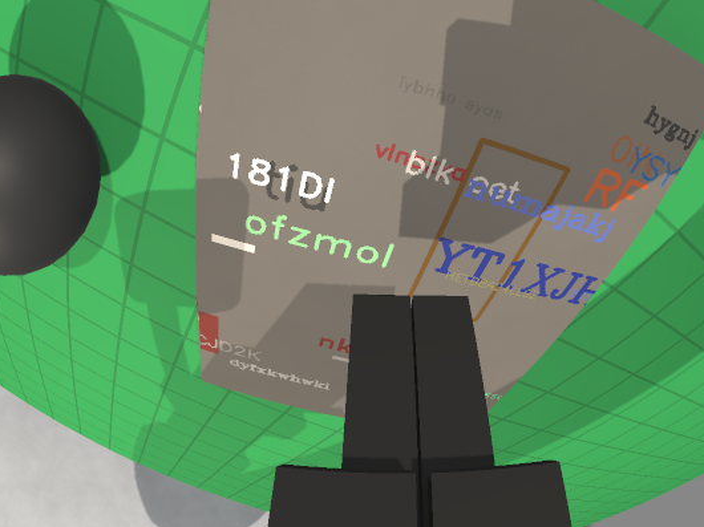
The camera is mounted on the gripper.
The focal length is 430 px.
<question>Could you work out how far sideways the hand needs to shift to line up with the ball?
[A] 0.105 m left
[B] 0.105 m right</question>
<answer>A</answer>
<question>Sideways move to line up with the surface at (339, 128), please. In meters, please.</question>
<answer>0.019 m left</answer>
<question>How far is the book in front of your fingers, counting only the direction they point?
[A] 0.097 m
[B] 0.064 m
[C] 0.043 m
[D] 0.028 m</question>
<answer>D</answer>
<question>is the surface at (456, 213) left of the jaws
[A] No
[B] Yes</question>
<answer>A</answer>
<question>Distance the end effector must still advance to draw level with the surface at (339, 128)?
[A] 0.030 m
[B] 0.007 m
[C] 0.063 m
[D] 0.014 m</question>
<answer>A</answer>
